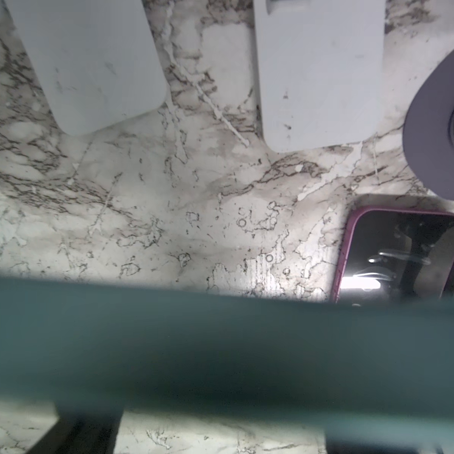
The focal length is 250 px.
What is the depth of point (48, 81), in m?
0.135
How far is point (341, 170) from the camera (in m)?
0.157
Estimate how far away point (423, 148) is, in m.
0.152
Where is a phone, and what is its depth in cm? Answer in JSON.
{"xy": [399, 249], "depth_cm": 16.3}
